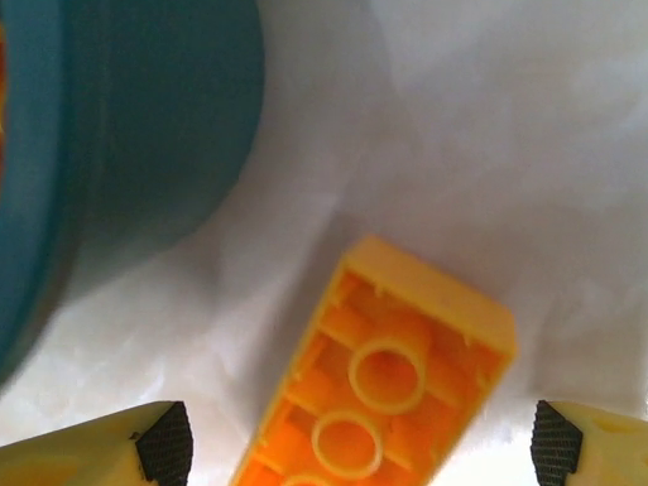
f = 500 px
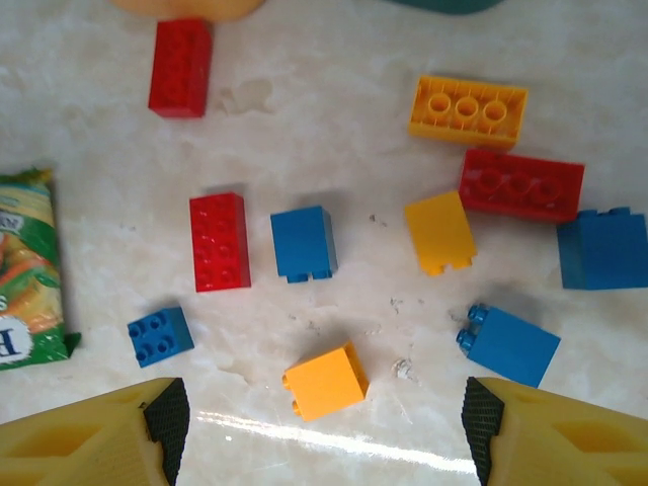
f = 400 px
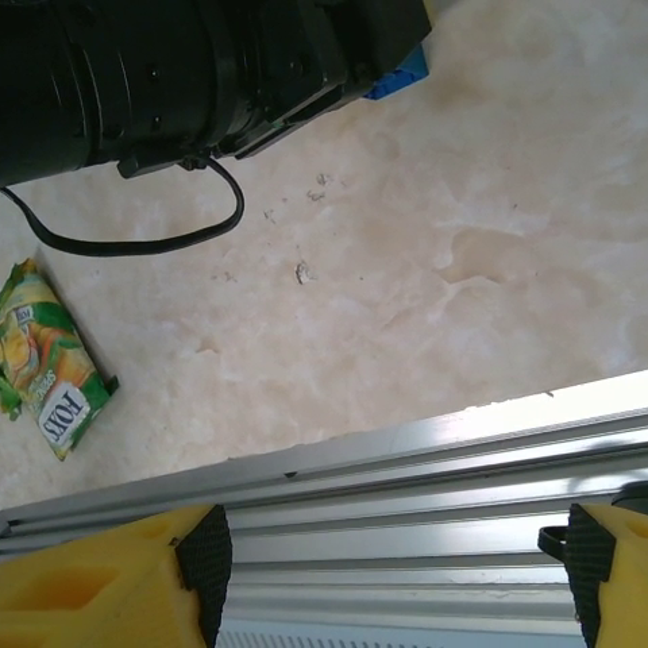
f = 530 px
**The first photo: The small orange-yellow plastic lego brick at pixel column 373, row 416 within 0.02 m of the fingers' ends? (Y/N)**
Y

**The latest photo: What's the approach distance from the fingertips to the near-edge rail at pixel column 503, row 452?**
0.154 m more.

